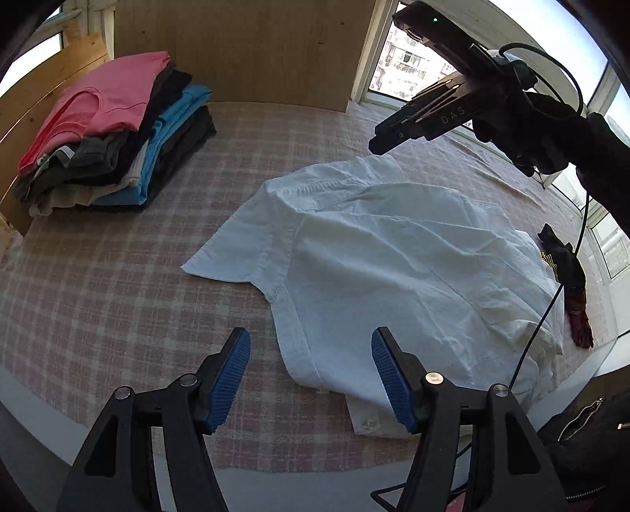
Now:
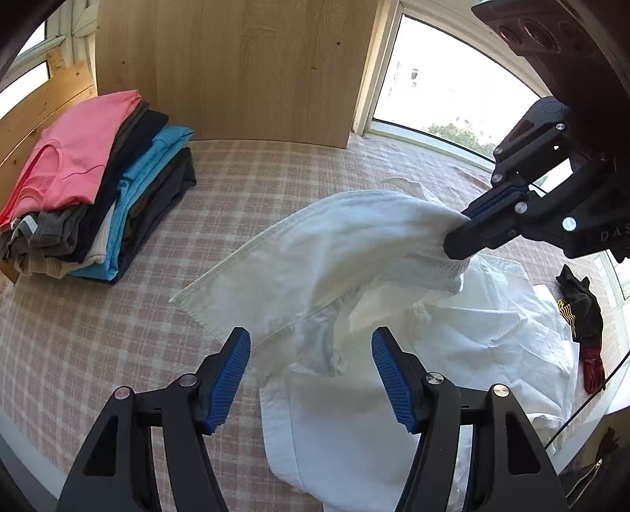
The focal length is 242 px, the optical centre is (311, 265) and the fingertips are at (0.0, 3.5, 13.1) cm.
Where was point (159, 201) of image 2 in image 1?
[185, 144]
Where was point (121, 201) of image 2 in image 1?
[155, 137]
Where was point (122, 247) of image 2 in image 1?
[152, 179]
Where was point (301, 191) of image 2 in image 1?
[309, 141]
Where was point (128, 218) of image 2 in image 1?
[160, 153]
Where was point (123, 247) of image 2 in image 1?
[153, 180]
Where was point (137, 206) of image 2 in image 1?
[168, 145]
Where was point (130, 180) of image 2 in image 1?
[163, 121]
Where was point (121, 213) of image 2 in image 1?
[154, 147]
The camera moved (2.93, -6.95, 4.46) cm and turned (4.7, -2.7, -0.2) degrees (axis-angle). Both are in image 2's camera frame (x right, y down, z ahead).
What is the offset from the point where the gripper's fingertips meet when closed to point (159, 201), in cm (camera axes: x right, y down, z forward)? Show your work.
Match in image 1: (185, 144)
Lens distortion: large, but it has little effect on this depth
Corrected for the turn = (185, 144) rotated by (-4.7, 2.7, 0.2) degrees = (204, 170)
Parallax in x = 204 - 159 = 45 px
Pixels from centre = 204 - 311 = -107 px
Depth = (focal length * move right - pixels from centre * move ahead) / parallax = (242 * 2.93 - (-107) * 4.46) / 45 = (709.06 - (-477.22)) / 45 = 1186.28 / 45 = 26.4 cm
Right of the camera ≈ -20.1 cm
Down from the camera ≈ -8.4 cm
From the fingertips = (right, down, depth) - fingertips = (-20.1, -8.4, 26.4) - (0.0, 3.5, 13.1) = (-20.1, -11.9, 13.3) cm
Would closing now pinch that exact spot? no
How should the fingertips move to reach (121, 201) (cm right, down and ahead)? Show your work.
Match in image 1: (155, 137)
Lens distortion: too large to triangulate
Depth by eye ≈ 20.1 cm
Right of the camera ≈ -21.4 cm
Down from the camera ≈ -7.2 cm
From the fingertips = (right, down, depth) - fingertips = (-21.4, -7.2, 20.1) - (0.0, 3.5, 13.1) = (-21.4, -10.7, 7.0) cm
Would closing now pinch that exact spot? no
